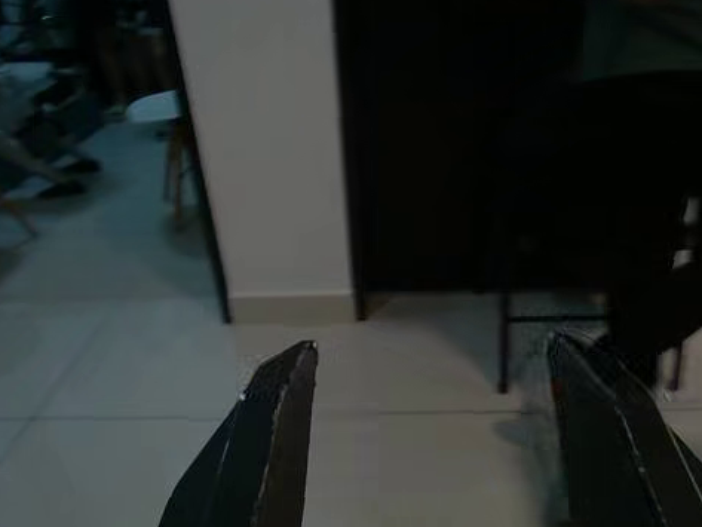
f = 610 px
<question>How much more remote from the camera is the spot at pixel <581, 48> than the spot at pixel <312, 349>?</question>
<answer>approx. 83.2 centimeters</answer>
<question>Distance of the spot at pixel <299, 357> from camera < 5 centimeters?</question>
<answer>no</answer>
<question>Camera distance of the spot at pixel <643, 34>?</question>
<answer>approx. 87.0 centimeters</answer>
